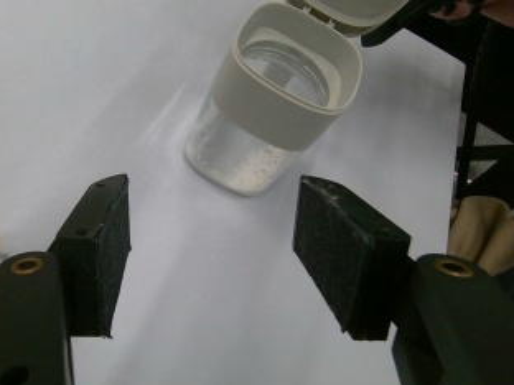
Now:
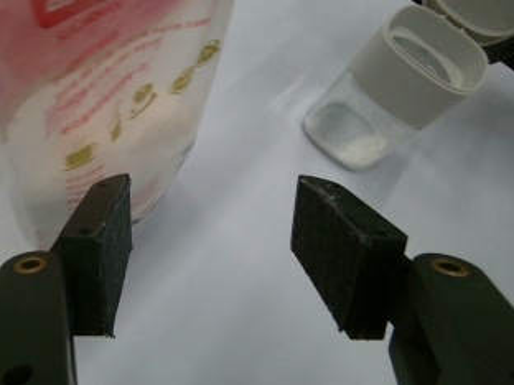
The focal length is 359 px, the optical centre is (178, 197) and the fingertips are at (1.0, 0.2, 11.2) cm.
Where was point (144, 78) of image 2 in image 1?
out of view
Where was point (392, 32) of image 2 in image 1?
[252, 39]
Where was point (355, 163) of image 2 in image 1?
[248, 190]
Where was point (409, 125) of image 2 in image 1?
[289, 151]
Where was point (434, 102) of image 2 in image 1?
[308, 125]
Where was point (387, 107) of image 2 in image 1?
[261, 136]
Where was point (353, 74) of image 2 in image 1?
[216, 102]
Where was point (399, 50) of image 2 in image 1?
[254, 72]
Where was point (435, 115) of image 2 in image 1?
[315, 136]
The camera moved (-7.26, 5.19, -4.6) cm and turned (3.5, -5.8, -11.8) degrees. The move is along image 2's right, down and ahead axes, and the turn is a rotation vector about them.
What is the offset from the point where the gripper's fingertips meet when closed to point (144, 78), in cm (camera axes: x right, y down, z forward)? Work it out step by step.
In image 1: out of view, so can't triangulate
Estimated depth ≈ 13.3 cm
Right of the camera = (x − centre x) × depth ÷ focal length = (144 − 178) × 13.3 ÷ 359 = -1.3 cm
Down from the camera = (y − centre y) × depth ÷ focal length = (78 − 197) × 13.3 ÷ 359 = -4.4 cm
Offset = (right, down, depth) − fingertips = (-1.3, -4.4, 13.3) − (1.0, 0.2, 11.2) = (-2.3, -4.6, 2.1) cm
Would closing now pinch that exact spot? no
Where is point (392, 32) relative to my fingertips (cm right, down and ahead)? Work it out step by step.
In image 1: (252, 39)
Lens distortion: small
Without the rotation = (252, 39) rotated by (-3.5, 5.8, 11.8) degrees = (317, 82)
Disparity in x = 317 − 392 = -75 px
Pixels from centre = 317 − 178 = 139 px
Depth = (focal length × move right − pixels from centre × move ahead) ÷ disparity = (359 × (-7.26) − 139 × (-4.6)) ÷ (-75) = (-2606.34 − (-639.4)) ÷ (-75) = -1966.94 ÷ (-75) = 26.2 cm
Right of the camera ≈ 15.8 cm
Down from the camera ≈ -12.3 cm
Offset = (right, down, depth) − fingertips = (15.8, -12.3, 26.2) − (1.0, 0.2, 11.2) = (14.8, -12.5, 15.0) cm
Would closing now pinch that exact spot? no
